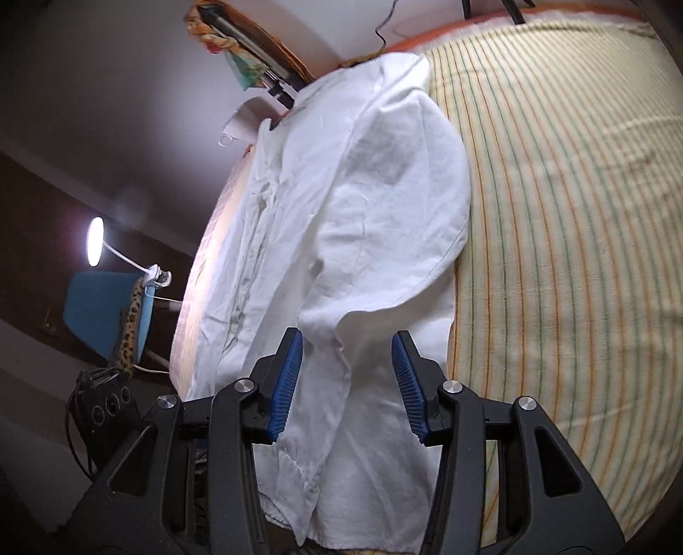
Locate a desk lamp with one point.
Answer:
[96, 240]

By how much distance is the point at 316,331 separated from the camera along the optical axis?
0.158 metres

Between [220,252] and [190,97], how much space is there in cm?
50.0

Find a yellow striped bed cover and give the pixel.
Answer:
(576, 213)

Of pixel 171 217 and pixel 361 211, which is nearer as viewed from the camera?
pixel 361 211

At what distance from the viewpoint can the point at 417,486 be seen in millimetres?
101

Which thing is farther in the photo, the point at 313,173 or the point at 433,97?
the point at 313,173

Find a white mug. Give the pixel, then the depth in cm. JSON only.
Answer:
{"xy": [239, 124], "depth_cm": 51.7}

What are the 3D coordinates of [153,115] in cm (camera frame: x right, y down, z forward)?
(-59.1, -47.7, 55.4)

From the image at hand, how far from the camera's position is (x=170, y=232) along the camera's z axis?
1.515 metres

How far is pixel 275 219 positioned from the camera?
0.302 meters

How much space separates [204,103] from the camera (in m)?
0.527

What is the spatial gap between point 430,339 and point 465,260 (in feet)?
0.172

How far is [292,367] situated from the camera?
0.103 m

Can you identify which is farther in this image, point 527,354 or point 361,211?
point 361,211

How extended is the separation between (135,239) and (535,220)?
1883 mm

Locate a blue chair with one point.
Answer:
(98, 316)

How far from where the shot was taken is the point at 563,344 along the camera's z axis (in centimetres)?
8.9

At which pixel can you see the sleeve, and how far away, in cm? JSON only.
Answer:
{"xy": [341, 324], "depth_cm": 14.7}

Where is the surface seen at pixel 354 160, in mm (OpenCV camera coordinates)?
(10, -90, 208)

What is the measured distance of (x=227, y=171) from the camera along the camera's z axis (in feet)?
2.714
